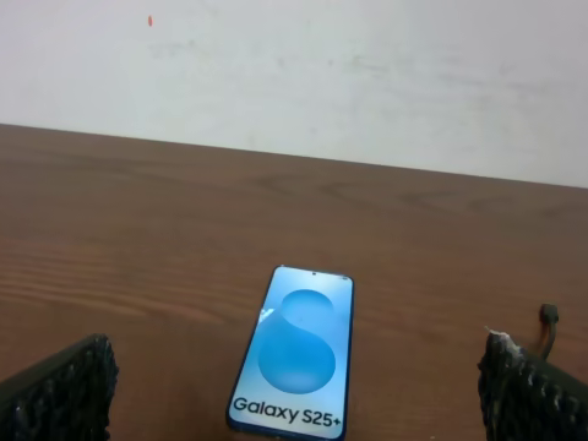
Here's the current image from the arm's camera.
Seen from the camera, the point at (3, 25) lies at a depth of 53 cm.
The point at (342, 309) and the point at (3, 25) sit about 58 cm from each other.
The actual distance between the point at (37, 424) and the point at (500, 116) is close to 64 cm.
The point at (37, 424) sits 7 cm from the camera.
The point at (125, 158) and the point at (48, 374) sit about 52 cm from each other.
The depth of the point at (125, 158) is 55 cm.
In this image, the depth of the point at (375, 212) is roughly 49 cm.
